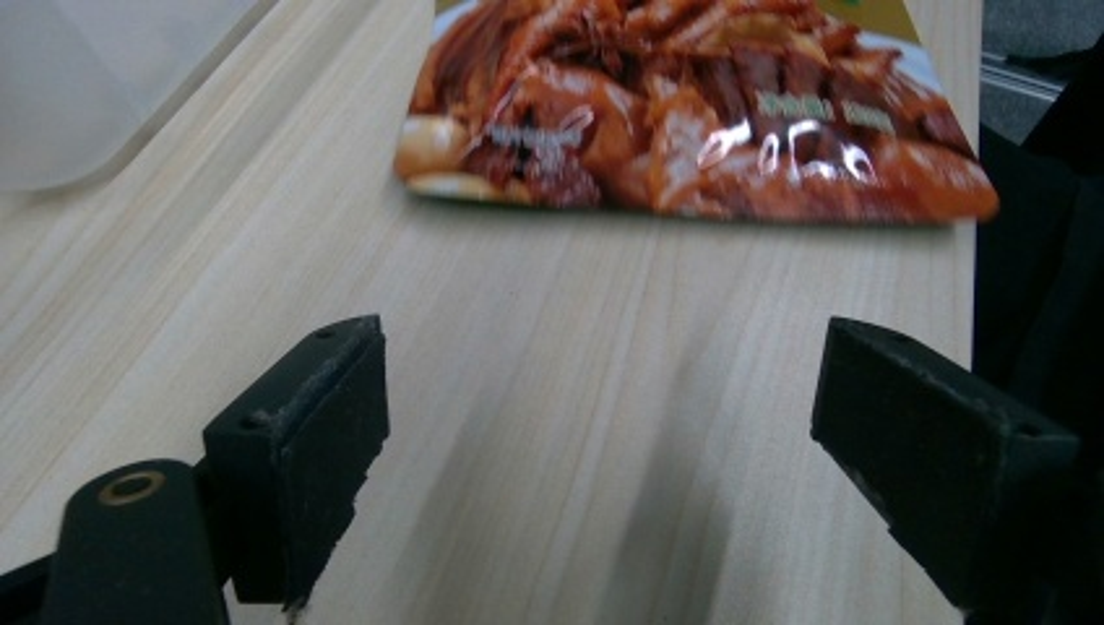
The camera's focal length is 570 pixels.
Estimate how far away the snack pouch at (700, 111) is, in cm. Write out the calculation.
Real span ≈ 16.0 cm
Endpoints: (410, 111), (951, 111)
Span in the image = 951 - 410 = 541 px
Depth = focal length · real span / span in the image = 570 · 16.0 / 541 = 16.9 cm
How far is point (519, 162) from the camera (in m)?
0.153
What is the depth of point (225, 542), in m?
0.065
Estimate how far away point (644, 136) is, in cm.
15.7
